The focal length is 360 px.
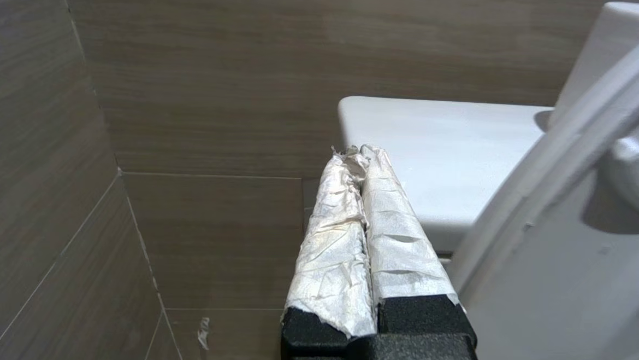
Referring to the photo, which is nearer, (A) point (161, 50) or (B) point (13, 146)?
(B) point (13, 146)

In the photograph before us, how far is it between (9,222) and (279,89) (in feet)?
1.07

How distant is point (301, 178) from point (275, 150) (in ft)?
0.21

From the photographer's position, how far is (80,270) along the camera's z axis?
457mm

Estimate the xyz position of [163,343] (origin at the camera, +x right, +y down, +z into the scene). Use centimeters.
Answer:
(-32.2, 33.7, 73.3)

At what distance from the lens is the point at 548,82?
0.51 metres

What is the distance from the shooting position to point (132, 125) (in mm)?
490

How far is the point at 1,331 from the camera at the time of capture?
1.081 feet

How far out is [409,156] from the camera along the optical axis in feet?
0.89

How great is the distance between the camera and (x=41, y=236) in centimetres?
38.2

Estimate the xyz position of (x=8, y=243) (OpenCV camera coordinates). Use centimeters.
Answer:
(-29.5, 6.0, 33.7)

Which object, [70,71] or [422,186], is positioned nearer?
[422,186]

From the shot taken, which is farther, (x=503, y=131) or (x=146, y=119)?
(x=146, y=119)

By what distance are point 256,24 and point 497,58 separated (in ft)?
1.07

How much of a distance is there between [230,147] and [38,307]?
290 mm

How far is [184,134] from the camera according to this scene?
50.6 cm

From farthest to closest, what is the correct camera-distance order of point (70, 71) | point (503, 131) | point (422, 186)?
point (70, 71)
point (503, 131)
point (422, 186)

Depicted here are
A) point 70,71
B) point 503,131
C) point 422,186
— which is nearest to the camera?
point 422,186

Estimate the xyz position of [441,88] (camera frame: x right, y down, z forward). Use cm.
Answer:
(17.4, -13.0, 50.3)

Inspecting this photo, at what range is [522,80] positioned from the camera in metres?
0.50

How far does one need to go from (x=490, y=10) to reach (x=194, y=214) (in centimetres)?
52.4

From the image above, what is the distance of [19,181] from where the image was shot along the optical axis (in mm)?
350

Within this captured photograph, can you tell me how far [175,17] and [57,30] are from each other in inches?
5.07
